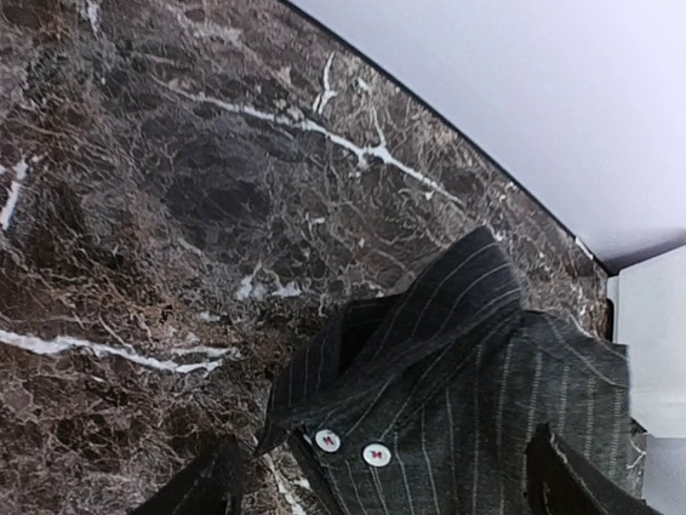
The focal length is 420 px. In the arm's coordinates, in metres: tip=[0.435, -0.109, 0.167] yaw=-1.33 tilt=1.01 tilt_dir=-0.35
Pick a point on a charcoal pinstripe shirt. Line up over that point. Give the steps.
Charcoal pinstripe shirt: at (442, 373)
Where the gripper would land: (202, 411)
Offset right in the image: about 0.049 m
Offset up in the image: about 0.021 m
Image right, in the arm's axes = (cos(yaw), sin(yaw)) = (cos(-1.33), sin(-1.33)) = (0.238, -0.971)
Image up, in the arm's axes = (-sin(yaw), cos(yaw)) = (0.971, 0.238)
Move = offset right * image right + offset up * image up = 0.049 * (0.238, -0.971) + 0.021 * (0.971, 0.238) = (0.032, -0.043) m
Goal = tip + move = (0.435, -0.109) + (0.032, -0.043) = (0.467, -0.152) m
Length of the move = sqrt(0.032^2 + (-0.043)^2) = 0.054 m
Lined up already (within 0.02 m)? 0.054 >= 0.02, so no
